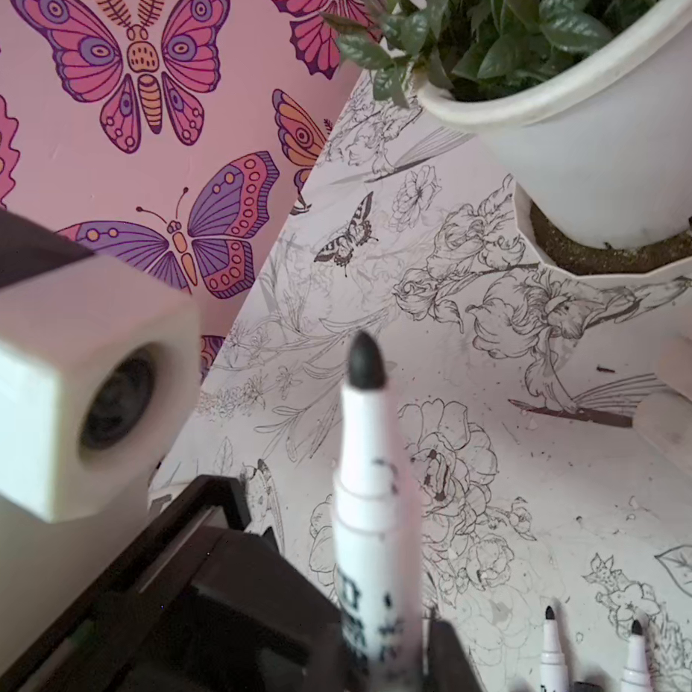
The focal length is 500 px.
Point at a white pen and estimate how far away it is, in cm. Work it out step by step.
Pixel: (375, 491)
Endpoints: (334, 557), (419, 556)
Size in pixels = √((419 - 334)² + (557 - 556)²) = 85 px
True size ≈ 1.3 cm
Depth = focal length × true size / size in pixels = 500 × 1.3 / 85 = 7.6 cm
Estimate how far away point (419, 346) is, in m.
0.40
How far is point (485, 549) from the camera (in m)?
0.31
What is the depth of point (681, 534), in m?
0.24
